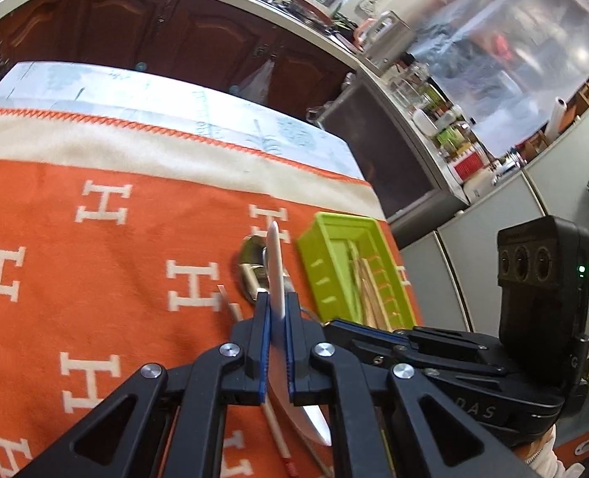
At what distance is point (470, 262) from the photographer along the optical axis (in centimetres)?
58.9

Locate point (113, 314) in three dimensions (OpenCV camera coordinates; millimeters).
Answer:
(-129, 57, 147)

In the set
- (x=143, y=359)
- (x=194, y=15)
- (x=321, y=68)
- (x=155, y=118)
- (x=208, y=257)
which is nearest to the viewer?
(x=143, y=359)

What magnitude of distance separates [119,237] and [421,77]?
1.156 meters

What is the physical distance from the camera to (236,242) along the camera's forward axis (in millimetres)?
245

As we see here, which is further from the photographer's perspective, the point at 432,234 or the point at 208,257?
the point at 432,234

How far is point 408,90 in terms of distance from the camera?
797mm

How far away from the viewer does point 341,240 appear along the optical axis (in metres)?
0.345

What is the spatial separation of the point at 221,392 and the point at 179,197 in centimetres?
20.2

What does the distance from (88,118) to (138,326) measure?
0.226 metres

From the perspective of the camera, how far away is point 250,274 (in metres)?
0.219

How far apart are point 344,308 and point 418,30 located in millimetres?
1206

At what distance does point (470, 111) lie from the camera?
0.795m

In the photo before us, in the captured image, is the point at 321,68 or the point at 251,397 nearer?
the point at 251,397

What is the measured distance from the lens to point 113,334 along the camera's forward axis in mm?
141

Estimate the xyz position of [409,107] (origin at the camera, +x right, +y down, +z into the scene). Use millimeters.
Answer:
(446, -494, 818)

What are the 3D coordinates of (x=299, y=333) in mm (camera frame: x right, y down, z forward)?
(2, 35, 91)

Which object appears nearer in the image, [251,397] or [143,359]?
[251,397]

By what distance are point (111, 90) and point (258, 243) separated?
0.278 m

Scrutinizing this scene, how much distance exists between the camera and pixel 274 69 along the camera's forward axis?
79.1cm

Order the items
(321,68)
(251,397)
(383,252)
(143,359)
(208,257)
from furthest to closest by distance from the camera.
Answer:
(321,68)
(383,252)
(208,257)
(143,359)
(251,397)

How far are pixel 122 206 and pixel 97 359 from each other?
0.421ft

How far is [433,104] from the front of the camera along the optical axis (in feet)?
2.741
